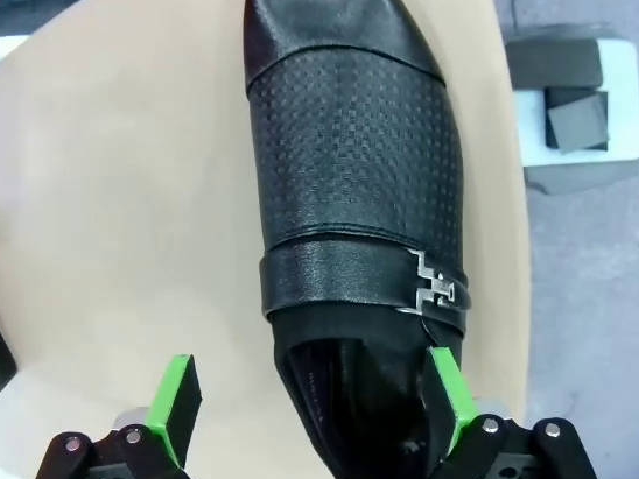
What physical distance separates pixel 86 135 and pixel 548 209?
108.6cm

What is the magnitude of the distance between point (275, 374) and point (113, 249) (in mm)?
145

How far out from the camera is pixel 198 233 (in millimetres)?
255

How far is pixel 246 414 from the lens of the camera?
1.012 feet

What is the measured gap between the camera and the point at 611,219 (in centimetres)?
97.0

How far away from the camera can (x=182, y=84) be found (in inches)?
8.72

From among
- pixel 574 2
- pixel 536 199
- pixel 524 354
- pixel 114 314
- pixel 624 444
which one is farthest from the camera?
pixel 624 444

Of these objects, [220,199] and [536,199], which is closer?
[220,199]

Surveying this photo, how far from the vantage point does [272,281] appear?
14.8 cm

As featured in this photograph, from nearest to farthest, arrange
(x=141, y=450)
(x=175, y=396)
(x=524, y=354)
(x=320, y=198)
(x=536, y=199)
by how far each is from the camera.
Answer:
(x=141, y=450)
(x=175, y=396)
(x=320, y=198)
(x=524, y=354)
(x=536, y=199)

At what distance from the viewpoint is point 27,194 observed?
283mm

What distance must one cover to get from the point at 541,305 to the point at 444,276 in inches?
45.77

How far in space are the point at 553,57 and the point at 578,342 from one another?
3.127 ft

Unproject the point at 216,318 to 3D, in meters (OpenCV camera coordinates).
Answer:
(-0.069, 0.054, 0.278)

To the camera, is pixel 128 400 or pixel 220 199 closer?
pixel 220 199

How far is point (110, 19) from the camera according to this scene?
21.5 centimetres

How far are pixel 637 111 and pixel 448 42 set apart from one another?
57.2cm

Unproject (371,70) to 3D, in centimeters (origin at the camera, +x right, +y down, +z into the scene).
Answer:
(2.0, -6.5, 15.5)

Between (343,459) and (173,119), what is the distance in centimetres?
19.9

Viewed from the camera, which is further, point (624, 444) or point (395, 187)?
point (624, 444)

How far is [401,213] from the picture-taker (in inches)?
5.83

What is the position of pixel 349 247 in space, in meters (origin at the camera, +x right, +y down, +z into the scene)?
(0.010, 0.003, 0.141)

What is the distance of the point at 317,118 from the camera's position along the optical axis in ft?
0.501
